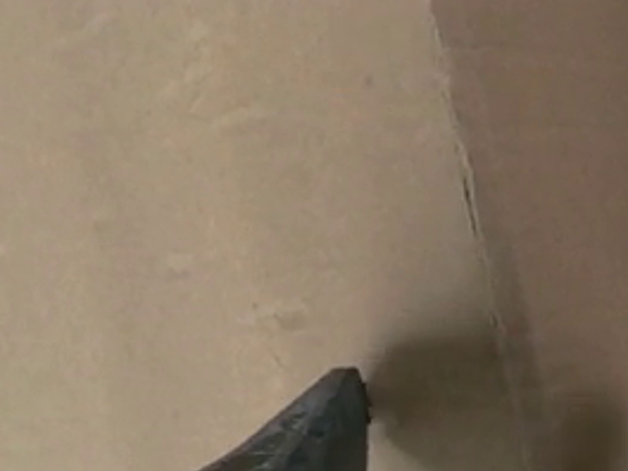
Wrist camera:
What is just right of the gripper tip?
A shadow
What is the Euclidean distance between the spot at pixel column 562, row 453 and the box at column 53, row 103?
about 11.5 centimetres
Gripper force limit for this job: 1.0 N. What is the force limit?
The gripper force limit is 1.0 N.
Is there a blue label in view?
No, there isn't.
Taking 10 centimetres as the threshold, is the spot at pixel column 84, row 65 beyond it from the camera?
yes
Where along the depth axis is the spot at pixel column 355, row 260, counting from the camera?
about 15.2 centimetres
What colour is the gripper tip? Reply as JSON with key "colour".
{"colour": "dark grey"}
